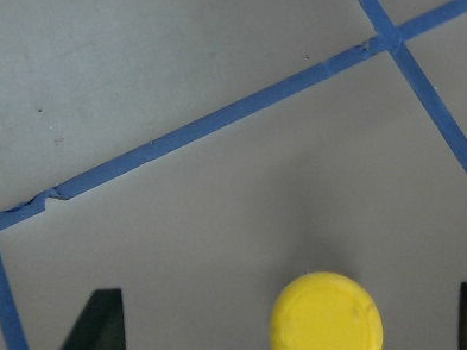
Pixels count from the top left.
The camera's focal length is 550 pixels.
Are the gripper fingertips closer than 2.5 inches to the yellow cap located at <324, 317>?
yes

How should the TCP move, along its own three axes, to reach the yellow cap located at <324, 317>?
right: 0.6 inches / down: 0.8 inches / forward: 1.2 inches

